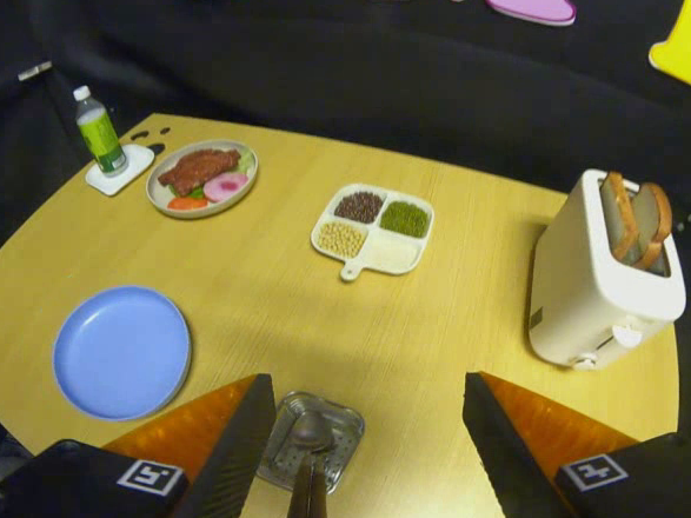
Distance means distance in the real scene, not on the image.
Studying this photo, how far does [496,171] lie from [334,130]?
1.129 ft

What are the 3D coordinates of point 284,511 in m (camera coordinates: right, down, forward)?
(-0.066, 0.288, 0.301)

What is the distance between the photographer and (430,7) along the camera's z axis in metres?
0.45

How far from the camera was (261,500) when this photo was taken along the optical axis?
30.8 centimetres

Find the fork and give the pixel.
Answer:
[297, 509]

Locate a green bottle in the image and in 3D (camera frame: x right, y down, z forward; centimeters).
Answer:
(99, 133), at (-48.0, -26.4, 59.6)

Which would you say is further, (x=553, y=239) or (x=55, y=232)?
(x=55, y=232)

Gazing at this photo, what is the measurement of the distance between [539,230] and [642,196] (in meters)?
0.23

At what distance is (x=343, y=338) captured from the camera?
0.45 metres

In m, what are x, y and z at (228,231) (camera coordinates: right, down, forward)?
(-0.182, -0.047, 0.581)

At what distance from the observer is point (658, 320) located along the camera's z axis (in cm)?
26.6

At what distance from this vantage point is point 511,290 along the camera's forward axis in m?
0.49

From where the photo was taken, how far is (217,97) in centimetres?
77.4

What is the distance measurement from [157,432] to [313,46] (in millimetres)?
688

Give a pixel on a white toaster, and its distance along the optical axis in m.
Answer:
(599, 286), 0.287 m

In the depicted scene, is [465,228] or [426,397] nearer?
[426,397]

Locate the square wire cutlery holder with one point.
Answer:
(339, 422)

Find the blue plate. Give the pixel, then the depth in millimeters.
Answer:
(121, 351), 425 millimeters

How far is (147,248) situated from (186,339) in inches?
8.77

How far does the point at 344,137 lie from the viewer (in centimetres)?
76.7

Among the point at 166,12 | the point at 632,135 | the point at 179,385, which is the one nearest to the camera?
the point at 179,385

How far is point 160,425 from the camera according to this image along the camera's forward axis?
0.10 m
